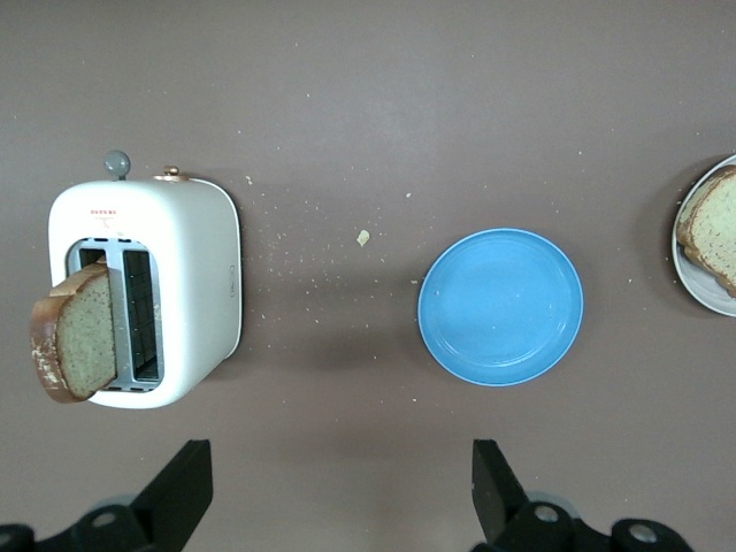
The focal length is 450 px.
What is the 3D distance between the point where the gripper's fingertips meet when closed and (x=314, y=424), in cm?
47.2

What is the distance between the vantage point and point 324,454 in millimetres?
620

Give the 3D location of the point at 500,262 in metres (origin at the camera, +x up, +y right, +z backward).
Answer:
(0.022, 0.158, -0.546)

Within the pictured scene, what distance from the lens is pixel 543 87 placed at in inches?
19.97

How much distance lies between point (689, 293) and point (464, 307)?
280 mm

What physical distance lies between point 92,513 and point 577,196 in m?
0.552

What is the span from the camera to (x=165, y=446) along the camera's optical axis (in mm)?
630

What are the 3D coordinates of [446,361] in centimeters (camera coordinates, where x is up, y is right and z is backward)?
(-10.2, 9.5, -56.4)

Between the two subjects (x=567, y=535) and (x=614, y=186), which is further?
(x=614, y=186)

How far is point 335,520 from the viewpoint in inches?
25.28

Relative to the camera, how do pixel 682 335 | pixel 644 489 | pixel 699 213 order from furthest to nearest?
pixel 644 489
pixel 682 335
pixel 699 213

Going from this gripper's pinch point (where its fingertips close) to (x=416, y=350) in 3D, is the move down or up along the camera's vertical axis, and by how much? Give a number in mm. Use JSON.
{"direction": "down", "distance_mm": 28}

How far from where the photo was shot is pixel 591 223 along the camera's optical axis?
0.537m

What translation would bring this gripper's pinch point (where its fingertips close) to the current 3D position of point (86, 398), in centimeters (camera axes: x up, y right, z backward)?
(-4.1, -24.0, -22.3)

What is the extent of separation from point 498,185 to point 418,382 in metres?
0.271

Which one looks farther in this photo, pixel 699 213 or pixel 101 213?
pixel 699 213

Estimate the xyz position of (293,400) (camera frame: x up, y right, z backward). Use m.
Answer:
(-0.163, -0.106, -0.605)

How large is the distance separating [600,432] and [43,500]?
80.8 centimetres

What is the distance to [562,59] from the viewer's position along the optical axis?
1.639 feet

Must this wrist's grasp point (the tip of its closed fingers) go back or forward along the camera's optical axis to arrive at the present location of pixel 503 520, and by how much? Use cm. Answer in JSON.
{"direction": "back", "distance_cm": 5.0}

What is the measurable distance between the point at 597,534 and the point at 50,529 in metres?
0.842

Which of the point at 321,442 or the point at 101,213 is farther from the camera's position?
the point at 321,442

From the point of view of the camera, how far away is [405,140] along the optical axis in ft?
1.729

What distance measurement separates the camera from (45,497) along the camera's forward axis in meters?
0.657

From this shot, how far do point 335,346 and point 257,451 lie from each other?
0.195m

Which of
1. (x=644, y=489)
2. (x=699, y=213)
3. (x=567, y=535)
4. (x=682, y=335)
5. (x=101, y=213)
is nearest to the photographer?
(x=567, y=535)

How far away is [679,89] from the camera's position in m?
0.501
